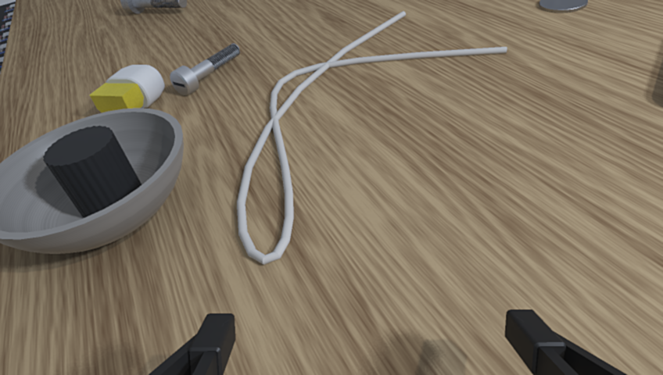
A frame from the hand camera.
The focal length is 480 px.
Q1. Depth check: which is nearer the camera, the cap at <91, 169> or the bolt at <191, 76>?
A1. It looks like the cap is nearer.

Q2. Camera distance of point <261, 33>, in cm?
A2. Roughly 32.4 cm from the viewpoint.

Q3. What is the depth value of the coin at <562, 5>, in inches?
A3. It's about 10.7 in away.

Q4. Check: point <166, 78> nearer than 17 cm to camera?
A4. Nope.

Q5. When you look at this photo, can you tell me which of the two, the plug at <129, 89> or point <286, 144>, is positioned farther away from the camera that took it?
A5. Looks like the plug at <129, 89>.

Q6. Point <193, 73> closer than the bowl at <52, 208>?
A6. Nope.

